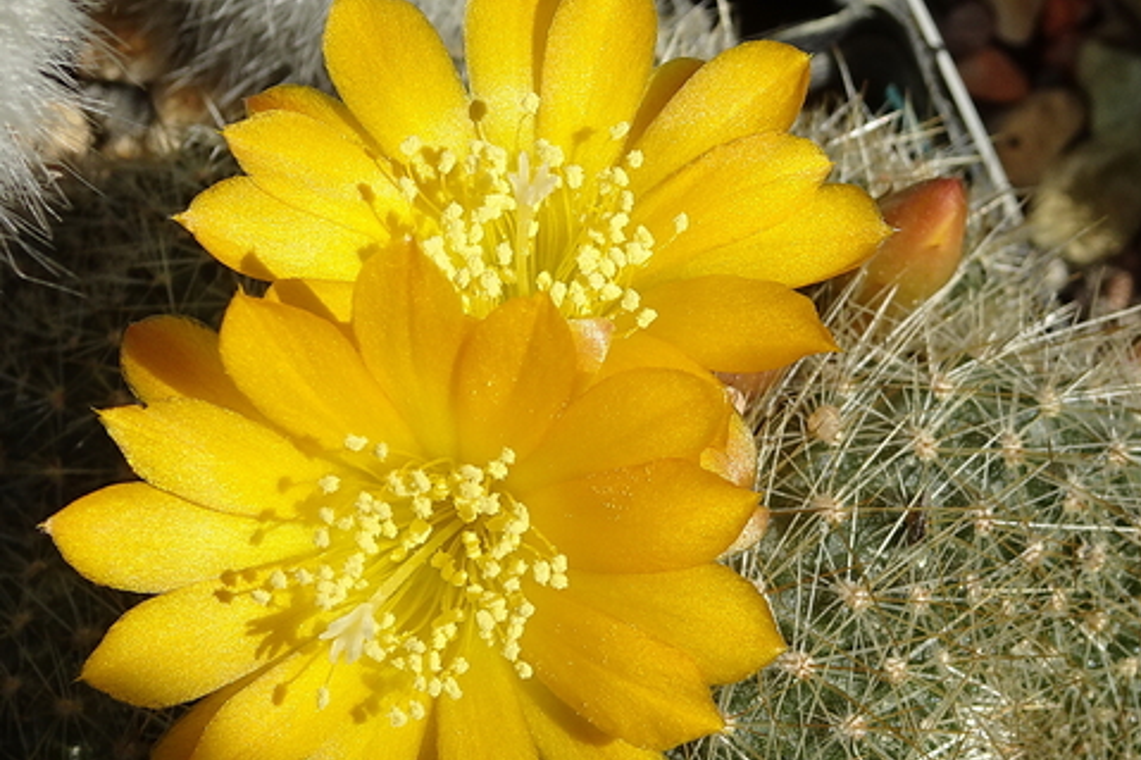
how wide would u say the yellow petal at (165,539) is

0.005 metres

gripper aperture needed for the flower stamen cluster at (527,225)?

0.014 metres

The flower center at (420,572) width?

0.016 metres

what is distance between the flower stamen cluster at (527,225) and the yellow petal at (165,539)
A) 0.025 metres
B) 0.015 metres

A

